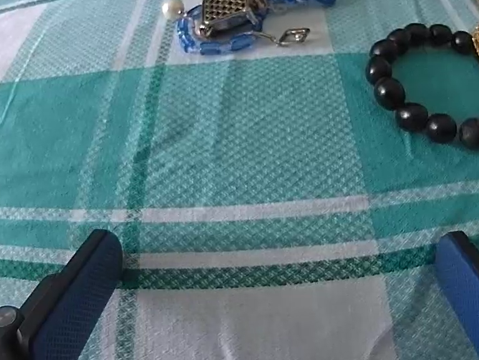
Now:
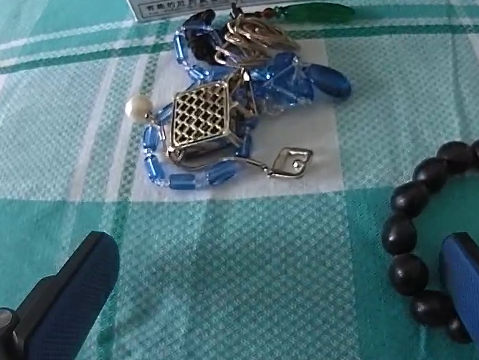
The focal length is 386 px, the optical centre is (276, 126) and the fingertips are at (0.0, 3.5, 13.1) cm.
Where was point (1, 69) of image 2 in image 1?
[40, 1]
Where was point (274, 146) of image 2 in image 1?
[280, 29]
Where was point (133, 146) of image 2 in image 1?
[167, 34]
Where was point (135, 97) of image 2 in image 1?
out of view
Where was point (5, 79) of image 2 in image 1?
[46, 5]
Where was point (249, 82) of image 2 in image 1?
out of view
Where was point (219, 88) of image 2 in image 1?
out of view
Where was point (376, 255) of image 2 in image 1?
[363, 90]
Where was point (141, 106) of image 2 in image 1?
[176, 5]
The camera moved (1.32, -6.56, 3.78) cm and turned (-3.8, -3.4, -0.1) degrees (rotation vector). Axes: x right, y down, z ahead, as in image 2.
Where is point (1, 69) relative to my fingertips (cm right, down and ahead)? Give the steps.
Match in image 1: (40, 1)
Lens distortion: too large to triangulate
Depth by eye ~ 17.8 cm
Right of the camera ~ -15.7 cm
Down from the camera ~ -3.3 cm
Offset = (right, down, depth) - fingertips = (-15.7, -3.3, 17.8) - (0.0, 3.5, 13.1) = (-15.7, -6.8, 4.7) cm
Between the fingers? no
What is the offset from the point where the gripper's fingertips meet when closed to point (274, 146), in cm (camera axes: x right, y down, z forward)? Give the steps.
Match in image 1: (280, 29)
Lens distortion: small
With the camera's turn undone = (280, 29) rotated by (3.8, 3.4, 0.1) degrees = (303, 1)
Shift in y = 1 - 146 = -145 px
Pixels from centre = 1 - 126 = -125 px
Depth = (focal length * move down - pixels from centre * move ahead) / shift = (386 * (-6.56) - (-125) * 3.78) / (-145) = (-2532.16 - (-472.5)) / (-145) = -2059.66 / (-145) = 14.2 cm
Right of the camera = (x - centre x) * depth / focal length = (274 - 276) * 14.2 / 386 = -0.1 cm
Down from the camera = (y - centre y) * depth / focal length = (146 - 126) * 14.2 / 386 = 0.7 cm
Offset = (right, down, depth) - fingertips = (-0.1, 0.7, 14.2) - (0.0, 3.5, 13.1) = (-0.1, -2.8, 1.1) cm
Between the fingers? no
